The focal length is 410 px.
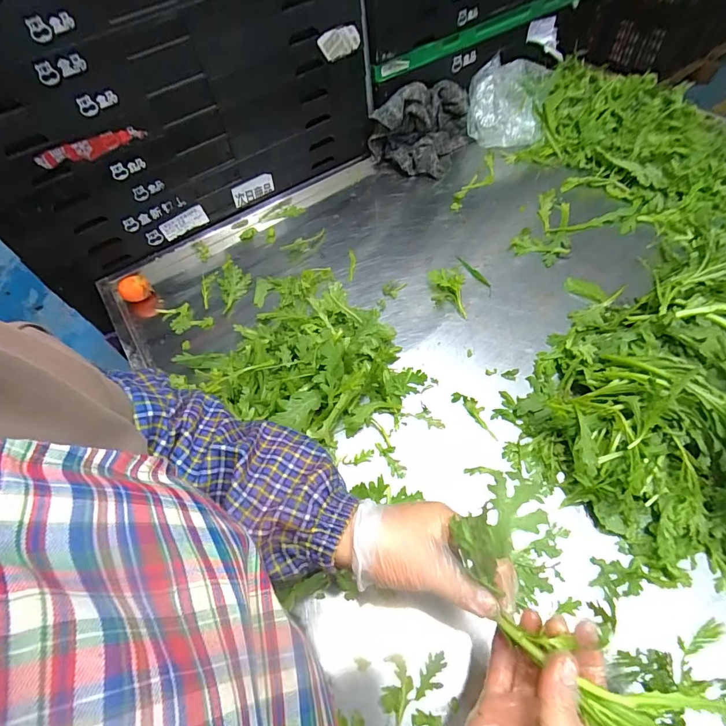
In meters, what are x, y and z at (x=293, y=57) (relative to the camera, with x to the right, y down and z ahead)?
(-0.104, -0.458, 0.616)

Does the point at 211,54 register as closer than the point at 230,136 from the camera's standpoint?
Yes

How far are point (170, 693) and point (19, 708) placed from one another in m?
0.045

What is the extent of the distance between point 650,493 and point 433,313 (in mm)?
325

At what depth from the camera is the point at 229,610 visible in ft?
0.629

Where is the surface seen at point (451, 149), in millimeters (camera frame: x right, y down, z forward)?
(170, -408, 785)

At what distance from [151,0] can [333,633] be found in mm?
699

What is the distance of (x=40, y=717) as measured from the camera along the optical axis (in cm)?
11.8

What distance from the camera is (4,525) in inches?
5.79

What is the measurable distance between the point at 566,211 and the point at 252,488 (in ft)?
2.134

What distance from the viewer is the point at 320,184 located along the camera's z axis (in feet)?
2.483

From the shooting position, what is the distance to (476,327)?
1.860ft

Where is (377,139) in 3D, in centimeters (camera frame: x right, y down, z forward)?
(2.7, -40.9, 75.0)

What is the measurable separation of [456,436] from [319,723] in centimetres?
31.9

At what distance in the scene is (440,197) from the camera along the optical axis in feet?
2.349

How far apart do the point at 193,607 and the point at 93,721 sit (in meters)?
0.055

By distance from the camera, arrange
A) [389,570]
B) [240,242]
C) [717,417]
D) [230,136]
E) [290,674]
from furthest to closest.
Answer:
[240,242], [230,136], [717,417], [389,570], [290,674]

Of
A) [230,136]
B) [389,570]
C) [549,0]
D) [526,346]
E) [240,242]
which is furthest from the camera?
[549,0]

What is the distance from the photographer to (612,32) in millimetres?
2026

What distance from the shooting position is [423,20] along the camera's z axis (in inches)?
26.61

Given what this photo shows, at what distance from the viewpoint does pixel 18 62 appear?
0.465 metres

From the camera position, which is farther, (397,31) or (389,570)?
(397,31)

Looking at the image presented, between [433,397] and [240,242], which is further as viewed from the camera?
[240,242]
